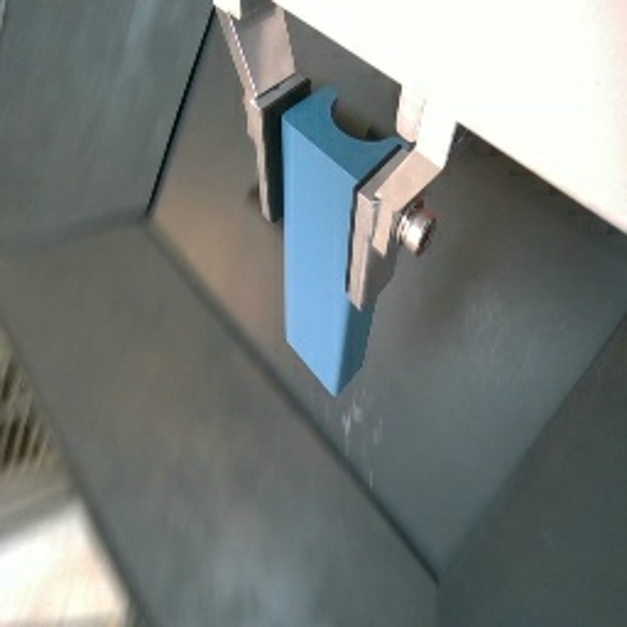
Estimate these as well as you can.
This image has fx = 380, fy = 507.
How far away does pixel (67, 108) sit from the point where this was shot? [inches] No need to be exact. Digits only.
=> 19
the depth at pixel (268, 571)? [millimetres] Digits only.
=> 352
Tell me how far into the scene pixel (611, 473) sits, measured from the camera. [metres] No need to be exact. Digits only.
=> 0.25
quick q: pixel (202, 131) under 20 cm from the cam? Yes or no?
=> no
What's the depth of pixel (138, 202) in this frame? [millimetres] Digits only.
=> 534
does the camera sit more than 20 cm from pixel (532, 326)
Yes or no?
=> yes
